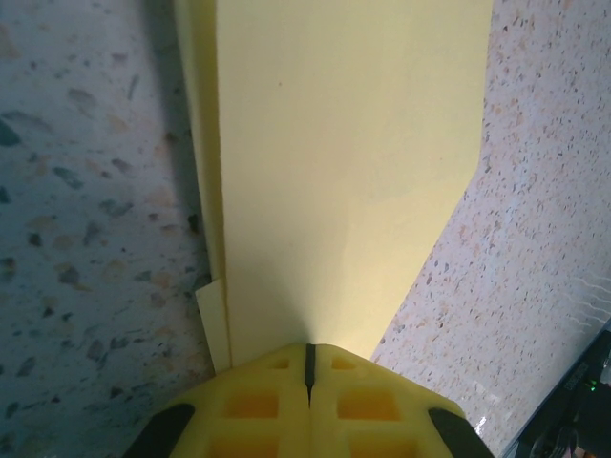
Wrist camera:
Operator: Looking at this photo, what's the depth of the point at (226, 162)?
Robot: Approx. 2.5 inches.
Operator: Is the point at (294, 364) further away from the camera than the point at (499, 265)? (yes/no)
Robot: No.
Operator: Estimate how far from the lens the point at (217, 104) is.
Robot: Approx. 2.4 inches.
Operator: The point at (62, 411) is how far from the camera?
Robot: Approx. 2.4 inches.
